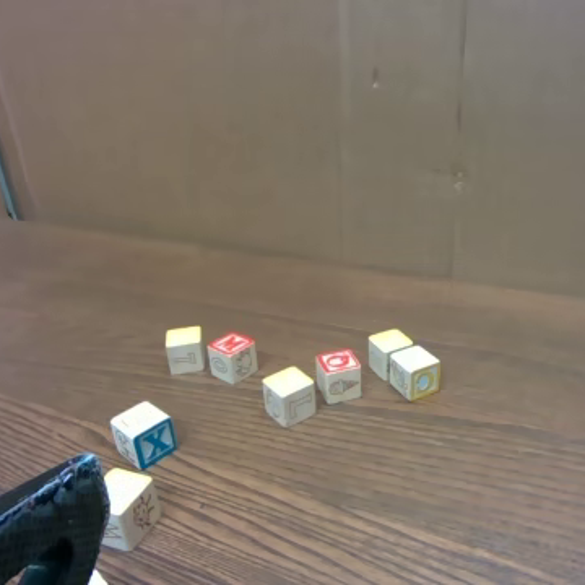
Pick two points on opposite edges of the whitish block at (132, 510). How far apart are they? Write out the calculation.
Real size ≈ 4.3 cm
Edges: (131, 550), (133, 473)
Size in the image = sqrt((133 - 131)^2 + (550 - 473)^2) = 77 px
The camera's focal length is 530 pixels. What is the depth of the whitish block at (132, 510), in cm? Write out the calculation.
Distance = focal length * real size / size in the image = 530 * 4.3 / 77 = 29.6 cm
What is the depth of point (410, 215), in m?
0.644
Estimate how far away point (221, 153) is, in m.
0.730
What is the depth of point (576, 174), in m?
0.550
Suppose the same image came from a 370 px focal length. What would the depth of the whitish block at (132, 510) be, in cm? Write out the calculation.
Distance = focal length * real size / size in the image = 370 * 4.3 / 77 = 20.7 cm
